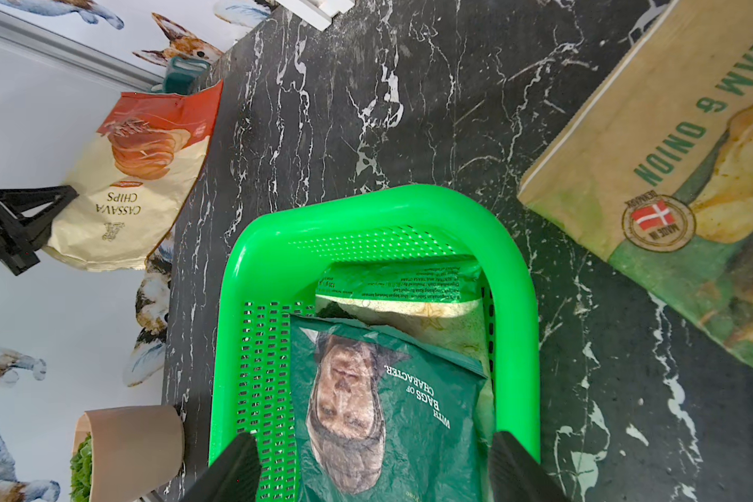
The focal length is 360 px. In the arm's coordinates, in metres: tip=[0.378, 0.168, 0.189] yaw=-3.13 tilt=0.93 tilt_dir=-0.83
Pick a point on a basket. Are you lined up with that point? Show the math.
Basket: at (415, 221)
Going straight down, the gripper lands at: (501, 399)
Error right in the picture ≈ -0.044 m
Error up in the picture ≈ 0.081 m
Picture right, in the arm's axes = (cos(yaw), sin(yaw)) = (cos(-3.13), sin(-3.13)) = (-1.000, -0.012)
Picture up, in the arm's axes = (-sin(yaw), cos(yaw)) = (0.012, -1.000)
Move = error right × picture right + error up × picture up = -0.044 × (-1.000, -0.012) + 0.081 × (0.012, -1.000) = (0.045, -0.080) m
Target = tip + move = (0.378, 0.168) + (0.045, -0.080) = (0.423, 0.088) m
Length of the move = √(0.045² + (-0.080)²) = 0.092 m
Lined up (within 0.02 m)? 0.092 ≥ 0.02, so no
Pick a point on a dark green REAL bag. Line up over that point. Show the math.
Dark green REAL bag: at (384, 392)
Going straight down, the gripper lands at: (501, 399)
Error right in the picture ≈ -0.108 m
Error up in the picture ≈ -0.019 m
Picture right, in the arm's axes = (cos(yaw), sin(yaw)) = (cos(-3.13), sin(-3.13)) = (-1.000, -0.012)
Picture up, in the arm's axes = (-sin(yaw), cos(yaw)) = (0.012, -1.000)
Move = error right × picture right + error up × picture up = -0.108 × (-1.000, -0.012) + (-0.019) × (0.012, -1.000) = (0.108, 0.020) m
Target = tip + move = (0.378, 0.168) + (0.108, 0.020) = (0.486, 0.188) m
Length of the move = √(0.108² + 0.020²) = 0.110 m
Lined up already (within 0.02 m)? 0.110 ≥ 0.02, so no
